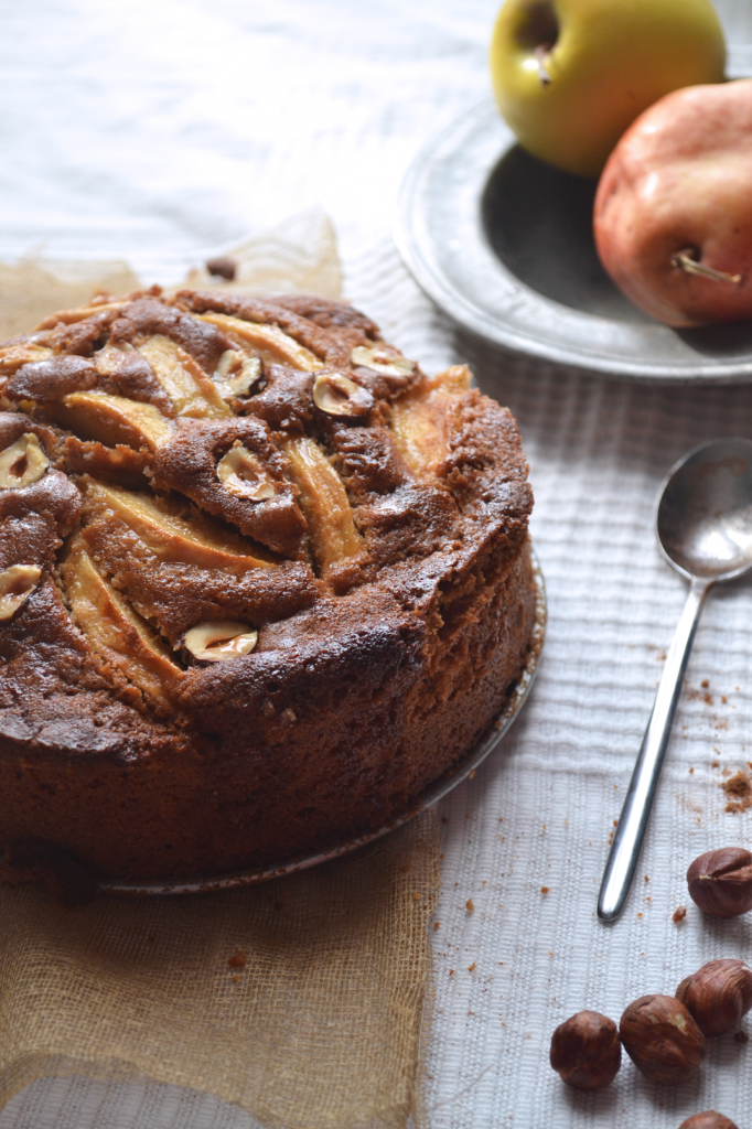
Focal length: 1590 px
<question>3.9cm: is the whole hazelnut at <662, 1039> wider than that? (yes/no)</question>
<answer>No</answer>
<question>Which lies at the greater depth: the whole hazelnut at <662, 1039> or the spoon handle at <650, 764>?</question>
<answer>The spoon handle</answer>
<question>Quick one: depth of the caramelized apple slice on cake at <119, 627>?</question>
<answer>About 37.3cm</answer>
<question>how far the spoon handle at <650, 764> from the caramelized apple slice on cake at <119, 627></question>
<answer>About 13.9cm</answer>
